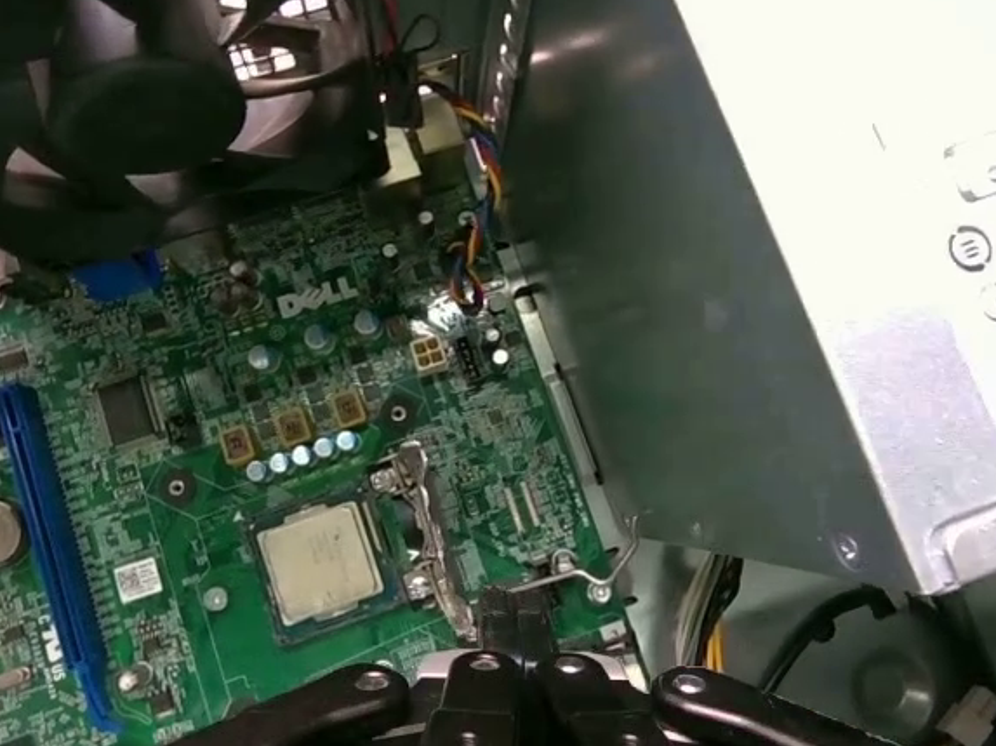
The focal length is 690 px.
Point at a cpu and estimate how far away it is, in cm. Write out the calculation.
Location: (318, 560)
Opposite edges: (304, 511), (335, 614)
Span in pixels = √((335 − 304)² + (614 − 511)²) = 108 px
Actual span ≈ 3.4 cm
Distance from the camera = focal length × actual span / span in pixels = 690 × 3.4 / 108 = 21.7 cm
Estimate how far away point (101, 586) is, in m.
0.217
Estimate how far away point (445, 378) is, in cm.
23.3
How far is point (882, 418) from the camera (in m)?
0.092
